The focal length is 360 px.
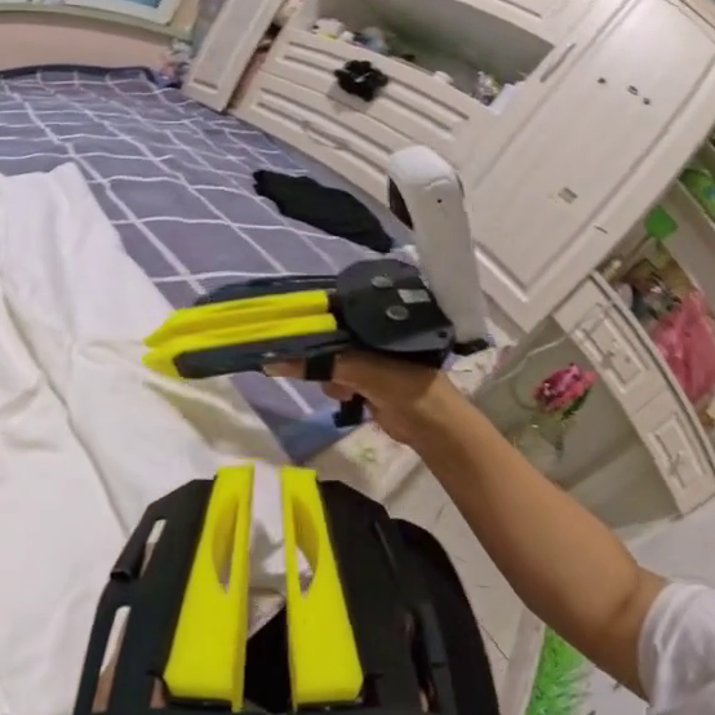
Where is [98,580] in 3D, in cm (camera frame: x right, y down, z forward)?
(-14.5, 11.9, 14.1)

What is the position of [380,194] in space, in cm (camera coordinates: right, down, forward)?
(11.1, -64.9, 143.3)

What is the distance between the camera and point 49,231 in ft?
1.226

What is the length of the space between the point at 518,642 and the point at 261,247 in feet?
5.451

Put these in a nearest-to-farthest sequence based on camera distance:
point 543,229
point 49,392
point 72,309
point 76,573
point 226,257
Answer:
point 76,573 < point 49,392 < point 72,309 < point 226,257 < point 543,229

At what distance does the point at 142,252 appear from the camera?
1.579ft

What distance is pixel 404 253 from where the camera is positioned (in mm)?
1306

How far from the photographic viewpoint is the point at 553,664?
929mm

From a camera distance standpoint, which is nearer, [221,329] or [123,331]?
[221,329]

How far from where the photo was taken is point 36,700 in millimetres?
70

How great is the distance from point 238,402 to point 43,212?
43.0cm

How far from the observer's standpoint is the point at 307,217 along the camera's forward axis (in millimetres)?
1008

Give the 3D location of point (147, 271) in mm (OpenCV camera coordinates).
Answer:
(-278, -135, 454)

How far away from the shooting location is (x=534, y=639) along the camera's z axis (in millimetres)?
1111

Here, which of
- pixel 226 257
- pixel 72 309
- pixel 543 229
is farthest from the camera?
pixel 543 229

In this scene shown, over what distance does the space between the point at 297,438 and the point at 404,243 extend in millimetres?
1145

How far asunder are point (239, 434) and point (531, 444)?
1648 mm

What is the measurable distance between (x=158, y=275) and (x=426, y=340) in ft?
1.366

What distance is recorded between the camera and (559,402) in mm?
1243

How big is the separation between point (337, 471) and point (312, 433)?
0.052m

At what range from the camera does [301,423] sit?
0.398m

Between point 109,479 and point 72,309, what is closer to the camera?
point 109,479

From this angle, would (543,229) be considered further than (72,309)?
Yes
